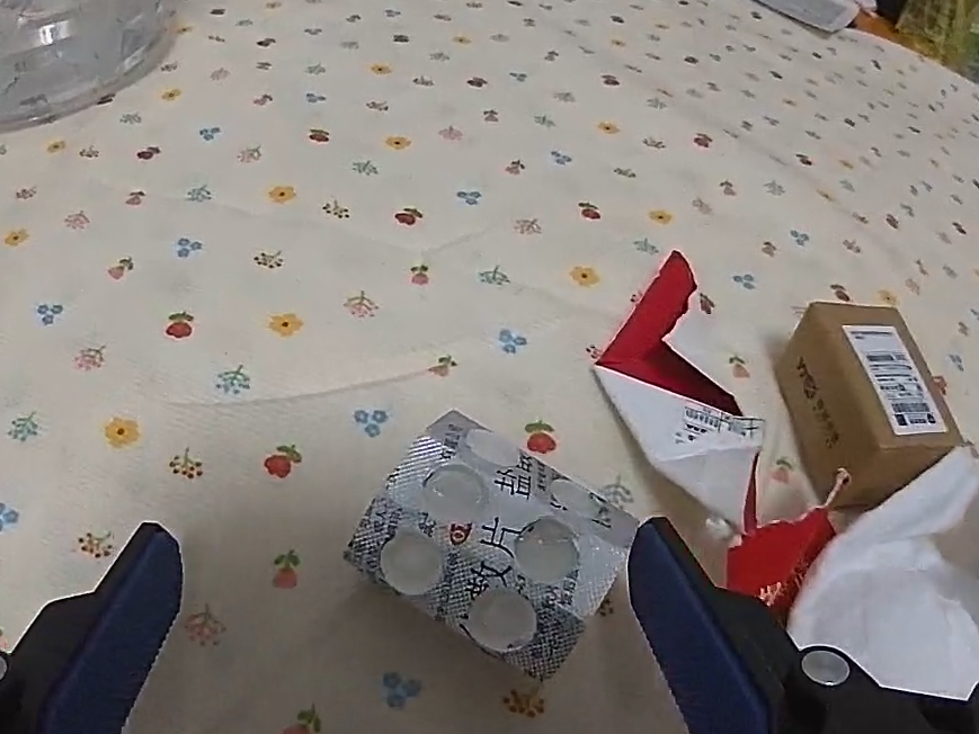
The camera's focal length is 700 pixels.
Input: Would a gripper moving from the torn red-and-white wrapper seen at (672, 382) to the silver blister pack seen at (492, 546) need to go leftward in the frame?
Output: yes
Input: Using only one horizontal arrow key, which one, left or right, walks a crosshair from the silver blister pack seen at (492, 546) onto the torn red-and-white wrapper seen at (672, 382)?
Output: right
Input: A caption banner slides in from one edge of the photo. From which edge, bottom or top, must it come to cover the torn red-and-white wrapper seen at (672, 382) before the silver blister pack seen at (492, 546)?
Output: top
